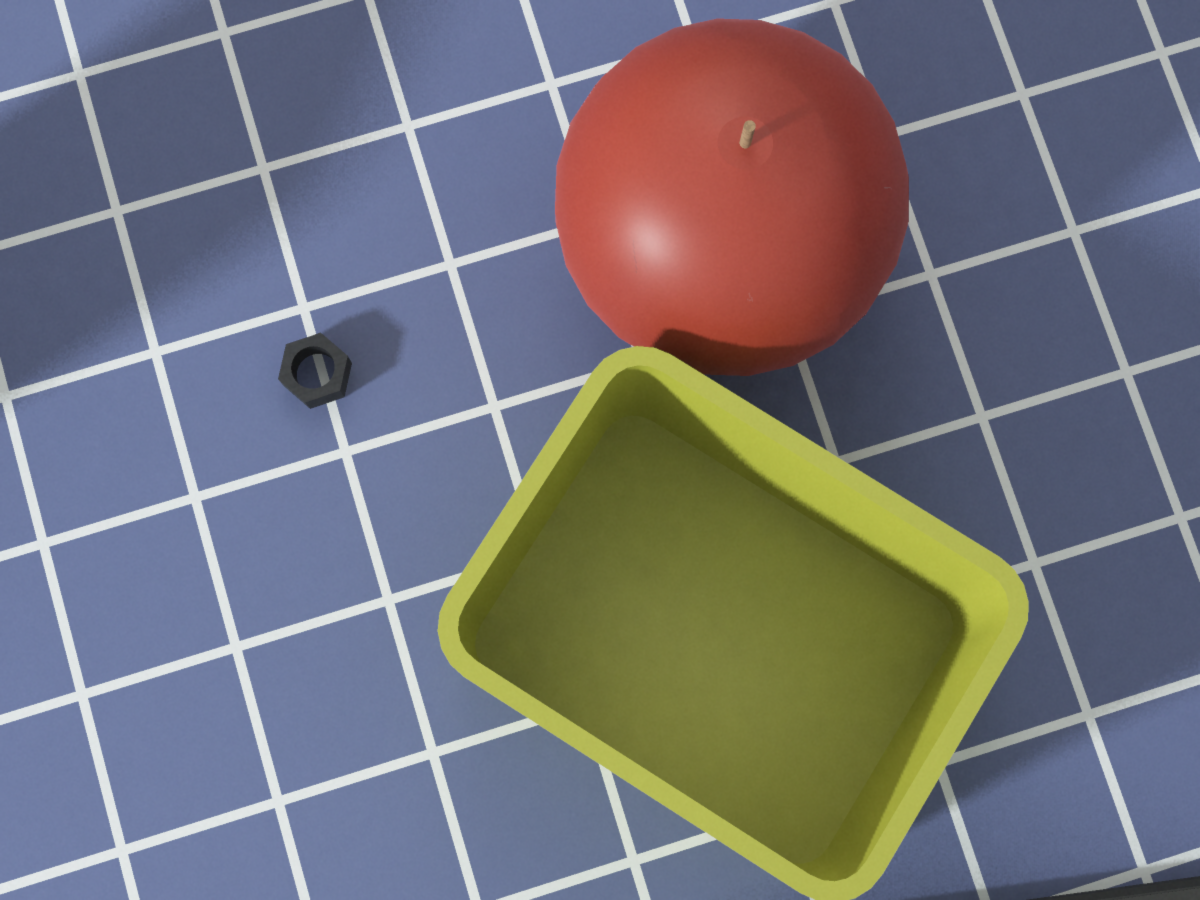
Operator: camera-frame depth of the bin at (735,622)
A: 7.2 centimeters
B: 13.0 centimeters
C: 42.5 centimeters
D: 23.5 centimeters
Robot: C
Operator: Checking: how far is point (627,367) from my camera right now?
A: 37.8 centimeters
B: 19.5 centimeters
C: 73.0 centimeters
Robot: A
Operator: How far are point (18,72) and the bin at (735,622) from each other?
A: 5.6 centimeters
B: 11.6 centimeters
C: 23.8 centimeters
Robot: C
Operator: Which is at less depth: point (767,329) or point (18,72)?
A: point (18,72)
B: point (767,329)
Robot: B
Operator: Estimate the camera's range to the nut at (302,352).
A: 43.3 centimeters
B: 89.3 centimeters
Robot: A
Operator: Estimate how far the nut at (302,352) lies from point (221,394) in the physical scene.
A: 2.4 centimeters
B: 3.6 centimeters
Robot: A
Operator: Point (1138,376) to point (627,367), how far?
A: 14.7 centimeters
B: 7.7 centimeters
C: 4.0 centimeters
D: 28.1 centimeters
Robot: A
